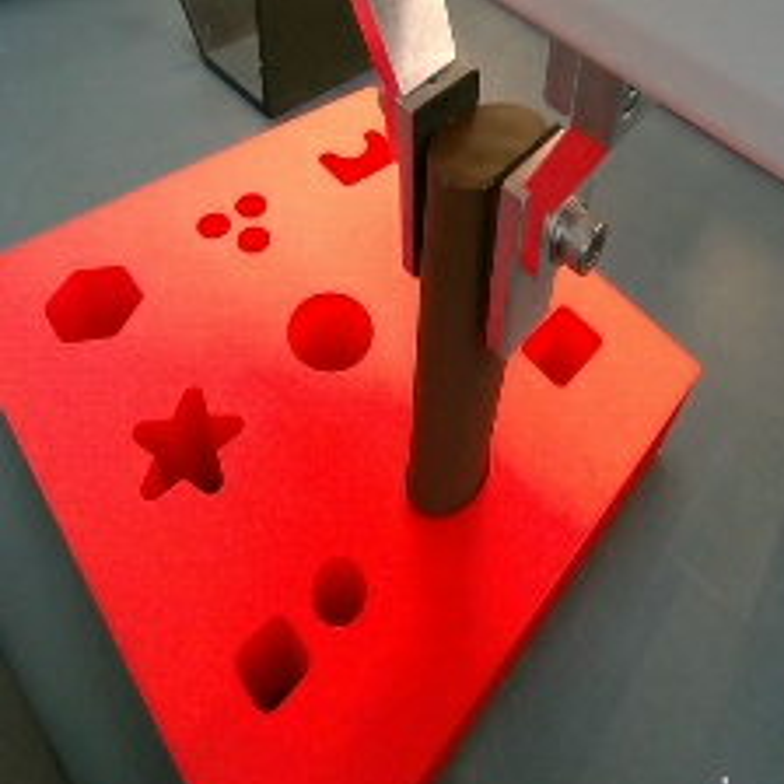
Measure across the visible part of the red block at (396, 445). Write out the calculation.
True span ≈ 23.7 cm
Edge pixels: (95, 591), (649, 323)
Span in pixels = √((649 − 95)² + (591 − 323)²) = 615 px
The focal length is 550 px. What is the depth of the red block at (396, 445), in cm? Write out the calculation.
Distance = focal length × true span / span in pixels = 550 × 23.7 / 615 = 21.2 cm
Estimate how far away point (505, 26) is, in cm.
52.6
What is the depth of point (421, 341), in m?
0.155
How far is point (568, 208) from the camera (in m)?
0.112
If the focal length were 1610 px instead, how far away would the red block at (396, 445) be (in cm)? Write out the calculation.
Distance = focal length × true span / span in pixels = 1610 × 23.7 / 615 = 62.0 cm
